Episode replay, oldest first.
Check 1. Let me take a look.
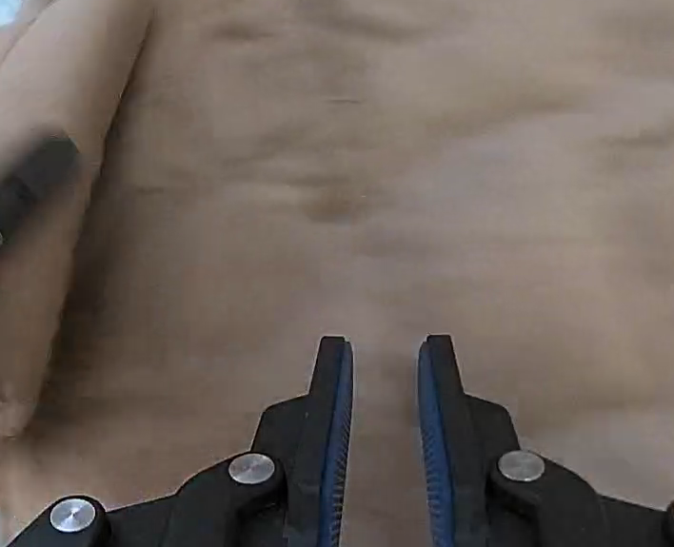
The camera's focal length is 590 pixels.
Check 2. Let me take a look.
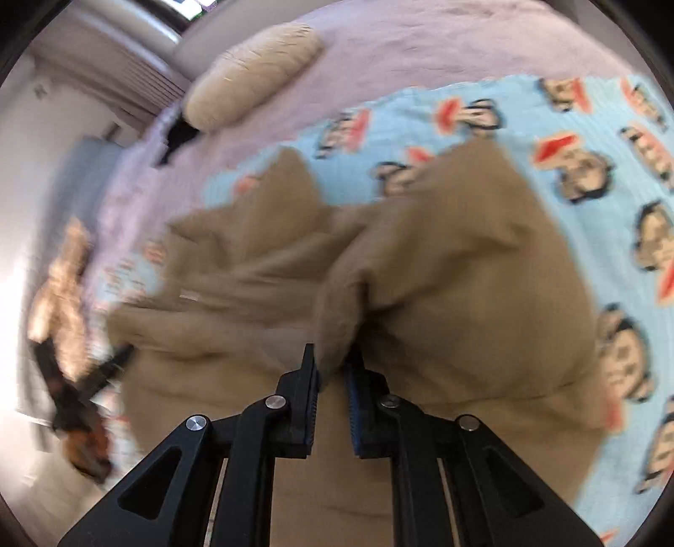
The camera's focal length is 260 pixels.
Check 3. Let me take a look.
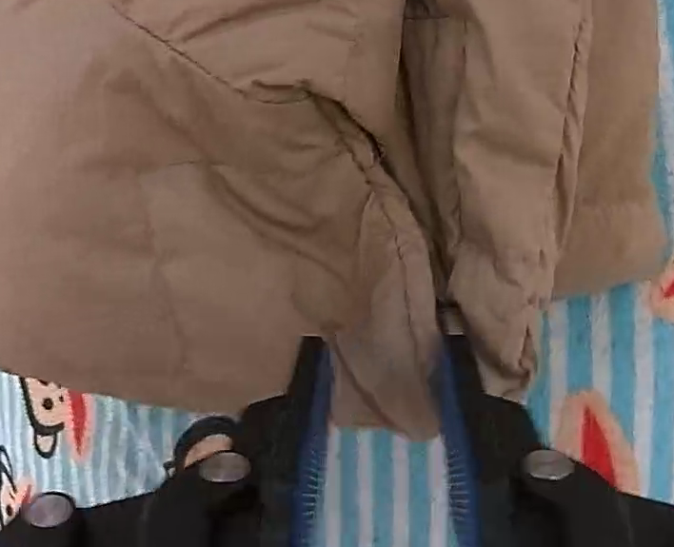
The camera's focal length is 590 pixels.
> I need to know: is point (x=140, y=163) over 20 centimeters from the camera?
no
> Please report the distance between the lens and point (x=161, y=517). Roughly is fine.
~7 centimeters
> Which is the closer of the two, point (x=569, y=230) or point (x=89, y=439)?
point (x=569, y=230)
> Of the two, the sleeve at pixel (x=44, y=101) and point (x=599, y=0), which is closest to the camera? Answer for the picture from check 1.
point (x=599, y=0)
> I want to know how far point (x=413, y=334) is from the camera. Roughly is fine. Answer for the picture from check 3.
~14 centimeters
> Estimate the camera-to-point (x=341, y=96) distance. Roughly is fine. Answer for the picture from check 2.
~29 centimeters
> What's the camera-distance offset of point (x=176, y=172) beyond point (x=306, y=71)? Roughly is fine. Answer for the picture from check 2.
~18 centimeters
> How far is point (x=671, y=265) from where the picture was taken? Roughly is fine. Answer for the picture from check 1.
~13 centimeters
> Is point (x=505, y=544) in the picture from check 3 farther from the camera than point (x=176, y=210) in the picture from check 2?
no
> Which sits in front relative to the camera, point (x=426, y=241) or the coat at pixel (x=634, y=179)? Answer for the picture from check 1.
the coat at pixel (x=634, y=179)
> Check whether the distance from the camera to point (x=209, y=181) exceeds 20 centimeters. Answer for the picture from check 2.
yes
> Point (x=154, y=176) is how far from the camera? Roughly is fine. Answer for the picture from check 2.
~69 centimeters
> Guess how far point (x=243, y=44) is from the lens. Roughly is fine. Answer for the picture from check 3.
~13 centimeters
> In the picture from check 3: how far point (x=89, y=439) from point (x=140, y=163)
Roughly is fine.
~22 centimeters
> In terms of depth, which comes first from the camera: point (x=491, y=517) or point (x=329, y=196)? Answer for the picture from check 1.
point (x=491, y=517)
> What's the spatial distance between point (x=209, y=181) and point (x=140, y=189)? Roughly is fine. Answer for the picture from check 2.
~72 centimeters
